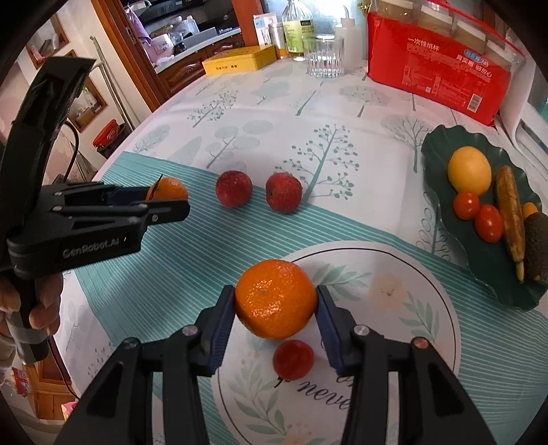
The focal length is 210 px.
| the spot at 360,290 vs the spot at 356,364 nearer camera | spot at 356,364 |
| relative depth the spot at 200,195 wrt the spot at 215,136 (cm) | -4.8 |
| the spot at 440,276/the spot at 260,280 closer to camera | spot at 260,280 |
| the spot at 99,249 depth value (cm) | 7.6 |
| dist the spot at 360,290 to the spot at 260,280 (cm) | 8.4 |
